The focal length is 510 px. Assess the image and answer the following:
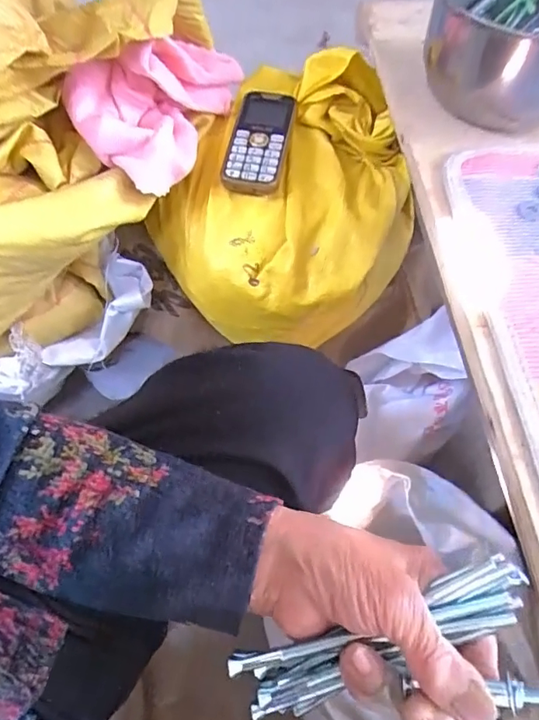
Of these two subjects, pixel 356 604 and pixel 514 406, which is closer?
pixel 356 604

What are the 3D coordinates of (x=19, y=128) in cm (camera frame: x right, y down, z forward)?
(-22.2, -20.5, 45.3)

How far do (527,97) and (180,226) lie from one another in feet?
1.133

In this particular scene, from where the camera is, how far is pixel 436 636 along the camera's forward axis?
0.241 metres

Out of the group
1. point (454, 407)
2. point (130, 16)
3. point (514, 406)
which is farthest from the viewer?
point (454, 407)

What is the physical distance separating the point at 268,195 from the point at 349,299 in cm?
13.2

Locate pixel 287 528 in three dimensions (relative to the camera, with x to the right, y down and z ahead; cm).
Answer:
(1.0, 9.0, 27.4)

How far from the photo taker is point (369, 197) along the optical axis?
540 millimetres

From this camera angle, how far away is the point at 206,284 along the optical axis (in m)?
0.518

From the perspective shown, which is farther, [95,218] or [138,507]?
[95,218]

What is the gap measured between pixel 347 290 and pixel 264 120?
0.678ft

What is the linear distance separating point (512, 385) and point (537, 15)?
1.593ft

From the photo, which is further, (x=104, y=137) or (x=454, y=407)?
(x=454, y=407)

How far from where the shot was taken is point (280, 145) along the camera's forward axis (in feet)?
1.662

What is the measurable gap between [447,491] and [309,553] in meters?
0.319

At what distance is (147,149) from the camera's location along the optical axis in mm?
470

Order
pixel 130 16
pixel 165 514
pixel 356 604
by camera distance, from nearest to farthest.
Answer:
pixel 356 604, pixel 165 514, pixel 130 16

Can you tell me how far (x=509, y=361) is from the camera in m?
0.341

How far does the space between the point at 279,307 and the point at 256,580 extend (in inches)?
11.23

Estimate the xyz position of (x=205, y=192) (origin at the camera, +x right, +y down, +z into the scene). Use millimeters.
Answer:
(-64, -168, 513)

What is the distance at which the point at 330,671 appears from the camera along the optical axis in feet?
0.882

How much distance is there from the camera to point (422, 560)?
0.275m

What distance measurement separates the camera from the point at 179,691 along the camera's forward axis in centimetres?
67.7
